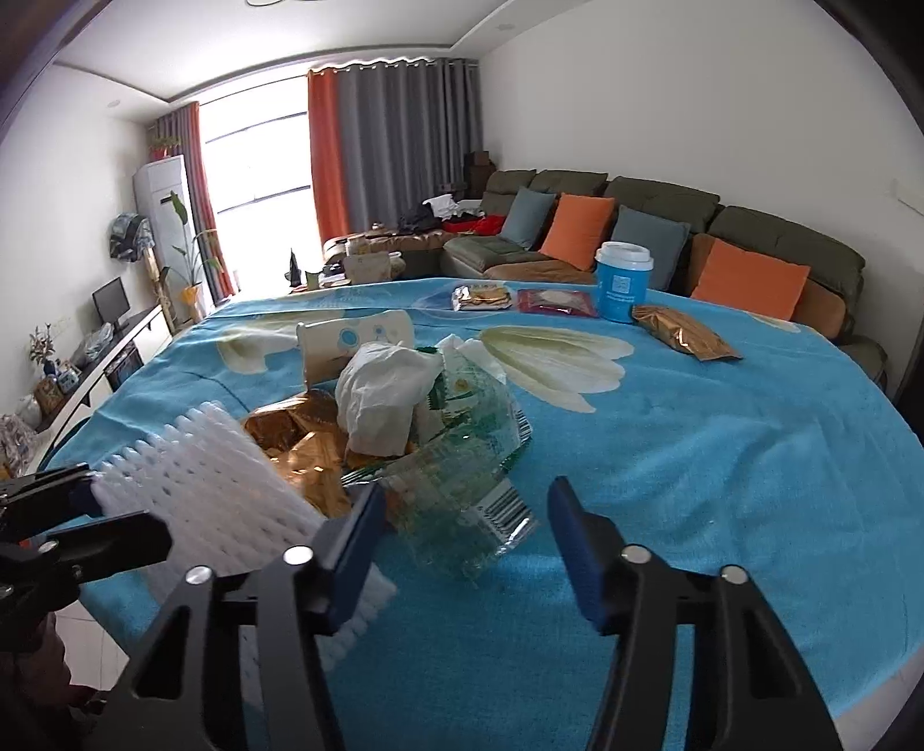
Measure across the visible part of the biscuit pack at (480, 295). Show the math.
Real size ~ 6.4 cm
Opposite edges: (451, 296), (510, 295)
Apparent size = sqrt((510 - 451)**2 + (296 - 295)**2) = 59 px
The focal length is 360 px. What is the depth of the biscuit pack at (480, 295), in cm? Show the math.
Distance = focal length * real size / apparent size = 360 * 6.4 / 59 = 39.1 cm
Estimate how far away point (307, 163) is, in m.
2.88
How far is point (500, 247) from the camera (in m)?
2.00
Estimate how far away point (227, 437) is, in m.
0.11
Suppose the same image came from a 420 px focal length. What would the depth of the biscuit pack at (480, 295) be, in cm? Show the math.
Distance = focal length * real size / apparent size = 420 * 6.4 / 59 = 45.6 cm
